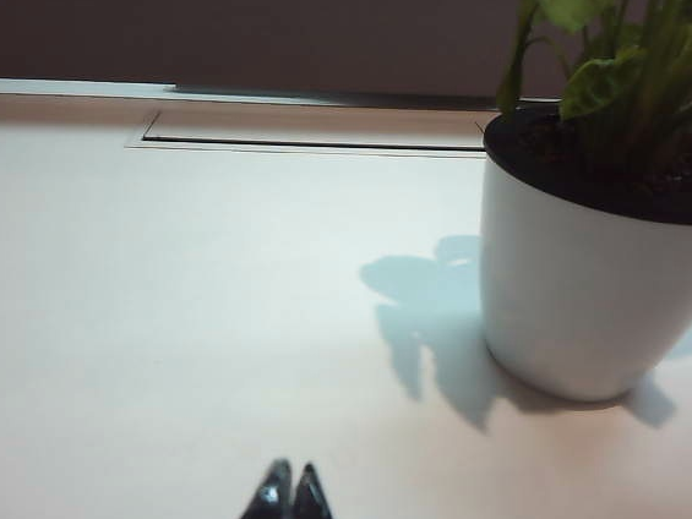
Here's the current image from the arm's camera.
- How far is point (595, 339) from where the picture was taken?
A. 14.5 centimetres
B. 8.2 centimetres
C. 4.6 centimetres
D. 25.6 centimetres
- D
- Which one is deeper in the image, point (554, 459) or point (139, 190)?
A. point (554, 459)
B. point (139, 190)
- B
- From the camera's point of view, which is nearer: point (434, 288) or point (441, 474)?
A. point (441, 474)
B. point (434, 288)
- A
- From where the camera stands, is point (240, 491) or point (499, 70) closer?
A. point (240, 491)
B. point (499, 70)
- A
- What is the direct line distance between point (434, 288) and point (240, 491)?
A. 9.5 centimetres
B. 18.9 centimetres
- B
